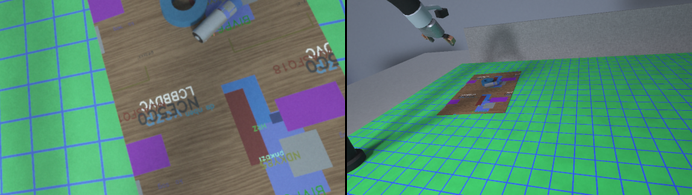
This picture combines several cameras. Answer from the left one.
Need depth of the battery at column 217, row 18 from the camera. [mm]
It's 325 mm away.

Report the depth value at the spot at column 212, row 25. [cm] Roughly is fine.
Roughly 32 cm.

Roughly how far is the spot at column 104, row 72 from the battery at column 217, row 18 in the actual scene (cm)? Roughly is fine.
Somewhere around 16 cm.

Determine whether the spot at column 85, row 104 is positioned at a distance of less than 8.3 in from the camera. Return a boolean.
false

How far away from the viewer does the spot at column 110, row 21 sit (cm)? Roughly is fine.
Roughly 35 cm.

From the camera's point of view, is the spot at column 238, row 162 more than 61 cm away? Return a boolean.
false

